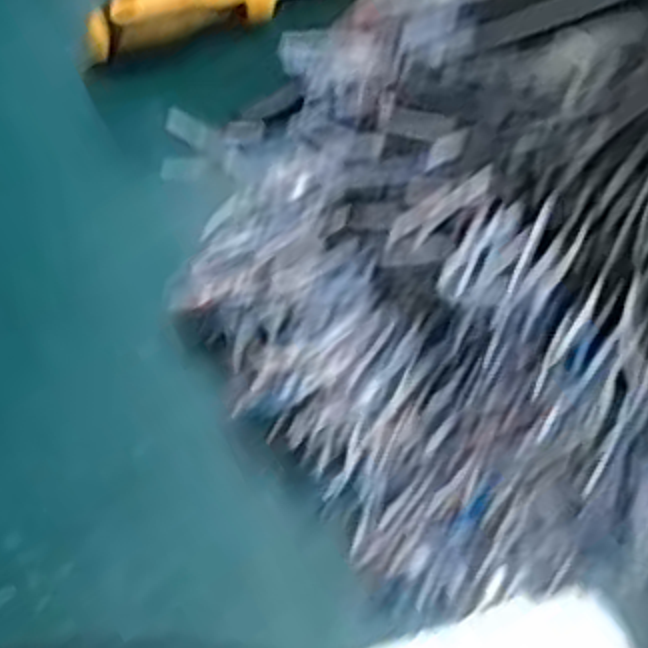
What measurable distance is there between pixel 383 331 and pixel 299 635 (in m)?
0.103

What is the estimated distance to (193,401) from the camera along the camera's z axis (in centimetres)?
43.5

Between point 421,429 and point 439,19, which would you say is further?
point 439,19

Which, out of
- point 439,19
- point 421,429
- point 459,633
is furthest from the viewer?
point 439,19

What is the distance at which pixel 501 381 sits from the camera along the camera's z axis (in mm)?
404

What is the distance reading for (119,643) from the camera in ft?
1.234

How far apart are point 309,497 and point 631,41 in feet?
0.679

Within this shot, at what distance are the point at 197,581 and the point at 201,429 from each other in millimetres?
58

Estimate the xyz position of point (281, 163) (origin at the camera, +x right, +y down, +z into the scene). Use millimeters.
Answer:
(-16, -60, 433)

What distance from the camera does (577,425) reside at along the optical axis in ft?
1.314

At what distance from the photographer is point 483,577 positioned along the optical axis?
39.5 centimetres

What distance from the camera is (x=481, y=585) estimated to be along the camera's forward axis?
0.395 m

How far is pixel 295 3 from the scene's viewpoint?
0.539 m

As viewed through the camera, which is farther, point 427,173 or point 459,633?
point 427,173

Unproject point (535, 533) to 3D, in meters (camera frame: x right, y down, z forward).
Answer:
(0.068, 0.067, 0.403)

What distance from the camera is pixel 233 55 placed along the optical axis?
522mm

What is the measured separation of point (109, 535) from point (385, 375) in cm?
10.8

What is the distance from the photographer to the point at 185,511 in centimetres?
40.9

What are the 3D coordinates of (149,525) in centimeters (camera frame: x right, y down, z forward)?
(-6.0, 6.8, 40.4)

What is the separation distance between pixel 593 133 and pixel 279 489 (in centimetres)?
16.3

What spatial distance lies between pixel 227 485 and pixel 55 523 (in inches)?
2.39

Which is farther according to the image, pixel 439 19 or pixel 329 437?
pixel 439 19

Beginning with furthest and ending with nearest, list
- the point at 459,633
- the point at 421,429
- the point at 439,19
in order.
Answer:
the point at 439,19, the point at 421,429, the point at 459,633
